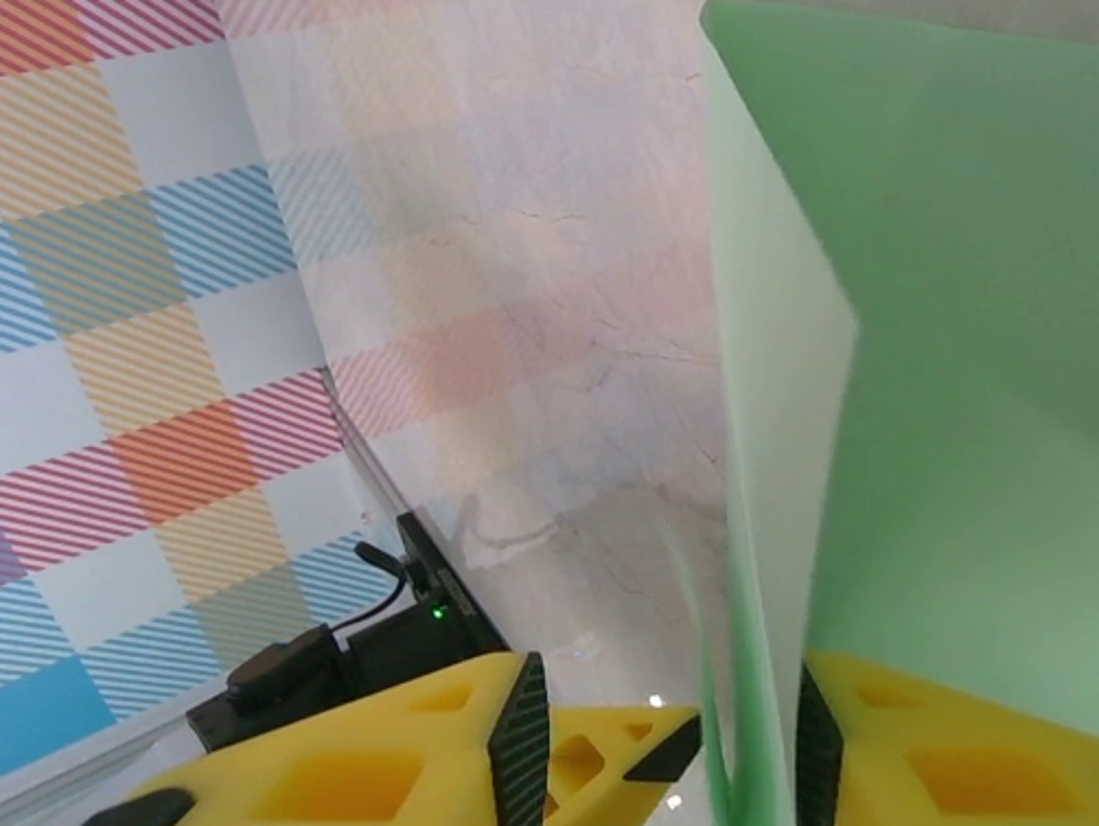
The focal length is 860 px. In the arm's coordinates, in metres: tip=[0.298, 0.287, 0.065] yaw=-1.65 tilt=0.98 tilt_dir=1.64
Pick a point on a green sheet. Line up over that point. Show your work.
Green sheet: at (1065, 467)
Going straight down, the gripper lands at: (963, 515)
Gap right in the image: about 0.011 m
Gap up in the image: about 0.015 m
Image right, in the arm's axes = (cos(yaw), sin(yaw)) = (cos(-1.65), sin(-1.65)) = (-0.079, -0.997)
Image up, in the arm's axes = (-sin(yaw), cos(yaw)) = (0.997, -0.079)
Move = gap right * image right + gap up * image up = 0.011 * (-0.079, -0.997) + 0.015 * (0.997, -0.079) = (0.014, -0.012) m
New position = tip + move = (0.298, 0.287) + (0.014, -0.012) = (0.312, 0.275) m
Length of the move = sqrt(0.014^2 + (-0.012)^2) = 0.018 m
Lined up to begin with (within 0.02 m)? 0.018 < 0.02, so yes
